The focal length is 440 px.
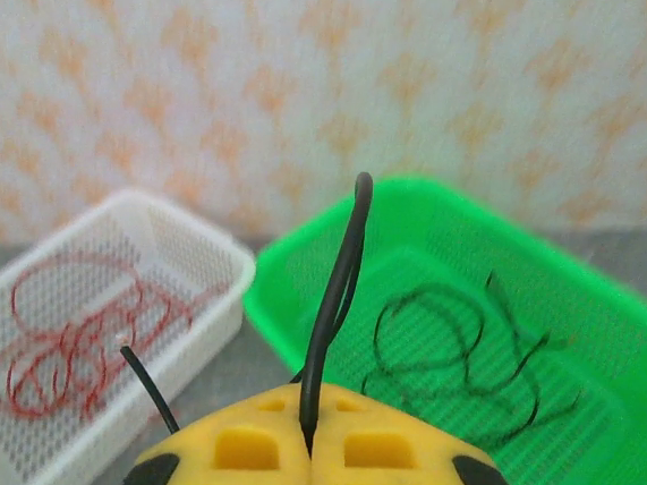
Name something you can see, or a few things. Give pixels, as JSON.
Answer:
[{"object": "black cable", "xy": [333, 299]}]

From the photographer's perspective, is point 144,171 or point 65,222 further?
point 65,222

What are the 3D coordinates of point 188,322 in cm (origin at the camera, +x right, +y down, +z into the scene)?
(-16.6, 9.8, 54.1)

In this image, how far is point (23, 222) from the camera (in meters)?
0.666

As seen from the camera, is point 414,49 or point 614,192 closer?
point 414,49

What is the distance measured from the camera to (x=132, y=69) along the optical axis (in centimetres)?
46.6

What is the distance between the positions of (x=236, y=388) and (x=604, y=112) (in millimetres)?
483

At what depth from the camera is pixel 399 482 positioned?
0.058 m

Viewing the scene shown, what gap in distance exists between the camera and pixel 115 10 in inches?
16.61

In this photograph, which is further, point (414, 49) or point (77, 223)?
point (77, 223)

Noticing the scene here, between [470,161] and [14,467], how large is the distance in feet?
1.941

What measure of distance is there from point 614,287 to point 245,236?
449mm

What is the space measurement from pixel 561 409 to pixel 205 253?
1.329 feet

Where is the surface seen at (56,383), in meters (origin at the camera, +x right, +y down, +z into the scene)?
(-0.312, 0.165, 0.507)

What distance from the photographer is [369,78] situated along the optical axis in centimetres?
45.1

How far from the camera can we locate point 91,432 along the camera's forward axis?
35.9cm

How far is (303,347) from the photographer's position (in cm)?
49.2

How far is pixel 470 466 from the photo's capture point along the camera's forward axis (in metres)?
0.061
